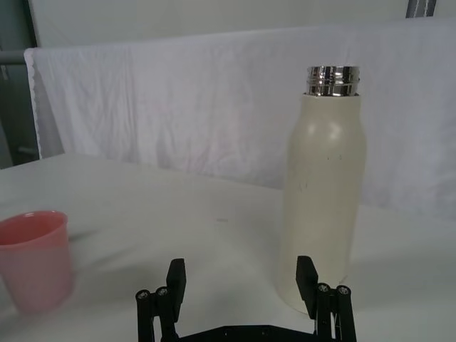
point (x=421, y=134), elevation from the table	125 mm
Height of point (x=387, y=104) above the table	174 mm
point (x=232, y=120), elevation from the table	127 mm
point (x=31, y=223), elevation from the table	78 mm
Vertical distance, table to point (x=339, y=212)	113 mm
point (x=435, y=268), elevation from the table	0 mm
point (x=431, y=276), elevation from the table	0 mm
